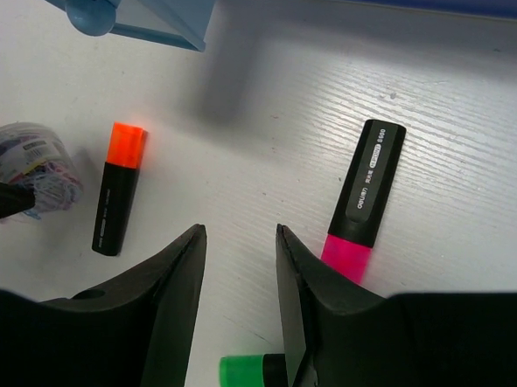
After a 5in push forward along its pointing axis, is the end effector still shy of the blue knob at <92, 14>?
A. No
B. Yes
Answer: A.
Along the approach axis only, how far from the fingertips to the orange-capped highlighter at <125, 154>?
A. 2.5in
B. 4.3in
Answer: B.
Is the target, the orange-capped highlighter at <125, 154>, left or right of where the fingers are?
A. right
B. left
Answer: B.
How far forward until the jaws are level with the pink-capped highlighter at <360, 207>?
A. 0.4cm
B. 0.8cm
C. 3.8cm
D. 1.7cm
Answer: C.
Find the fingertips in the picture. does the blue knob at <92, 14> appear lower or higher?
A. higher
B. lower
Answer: A.
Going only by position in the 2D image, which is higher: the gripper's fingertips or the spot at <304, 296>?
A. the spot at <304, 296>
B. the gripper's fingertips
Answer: B.
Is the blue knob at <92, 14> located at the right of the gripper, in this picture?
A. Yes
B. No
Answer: B.
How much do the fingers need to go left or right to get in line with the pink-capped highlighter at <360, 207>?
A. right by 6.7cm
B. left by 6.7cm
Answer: A.
